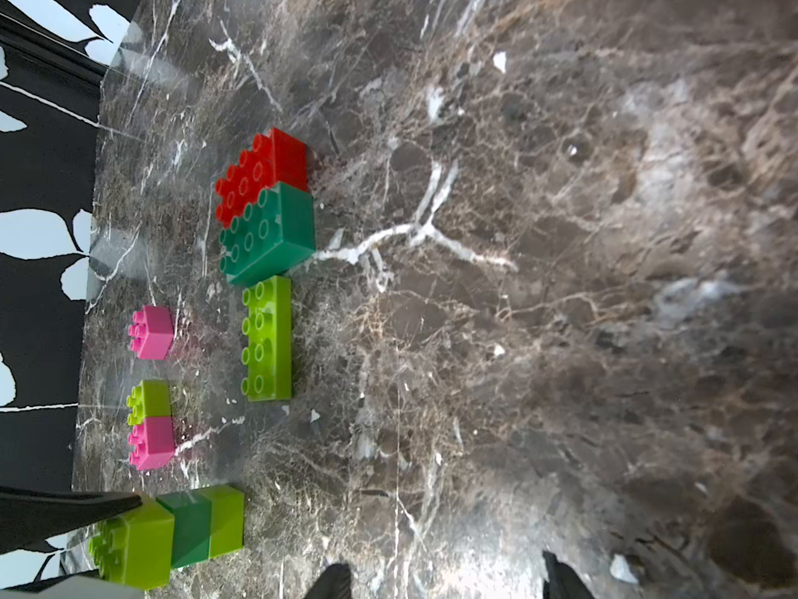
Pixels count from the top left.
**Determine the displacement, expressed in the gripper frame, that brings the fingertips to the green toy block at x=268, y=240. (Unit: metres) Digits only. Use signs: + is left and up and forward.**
0.093, 0.047, 0.142

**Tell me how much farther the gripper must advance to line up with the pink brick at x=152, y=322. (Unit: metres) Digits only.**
0.246

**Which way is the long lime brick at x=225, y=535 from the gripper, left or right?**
left

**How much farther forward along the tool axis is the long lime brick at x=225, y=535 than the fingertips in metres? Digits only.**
0.098

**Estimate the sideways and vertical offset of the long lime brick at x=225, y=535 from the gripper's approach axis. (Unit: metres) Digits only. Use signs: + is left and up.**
0.130, -0.104

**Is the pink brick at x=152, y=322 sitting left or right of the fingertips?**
left

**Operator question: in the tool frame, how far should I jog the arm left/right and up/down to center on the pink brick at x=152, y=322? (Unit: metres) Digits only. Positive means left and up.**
0.252, -0.038

